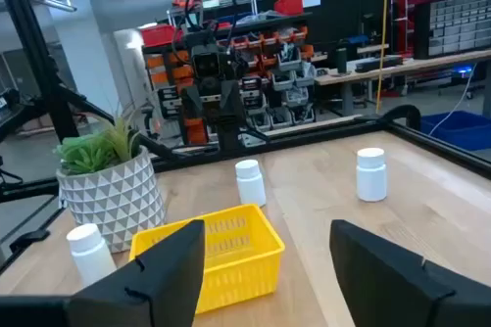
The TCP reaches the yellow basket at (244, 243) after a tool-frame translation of 0.0in to the left, 6.2in down and 9.5in forward.
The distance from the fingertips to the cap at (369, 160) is 14.6in.
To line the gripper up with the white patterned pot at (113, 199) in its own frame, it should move 6.8in to the left and 4.6in down.
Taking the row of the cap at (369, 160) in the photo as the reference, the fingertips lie below it.
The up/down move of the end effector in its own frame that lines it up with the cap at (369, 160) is 2.9in down.
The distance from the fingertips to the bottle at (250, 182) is 14.9in.
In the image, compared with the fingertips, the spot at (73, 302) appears lower.
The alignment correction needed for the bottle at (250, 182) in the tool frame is 0.4in to the right and 4.8in down.
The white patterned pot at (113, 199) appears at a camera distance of 16.5in.
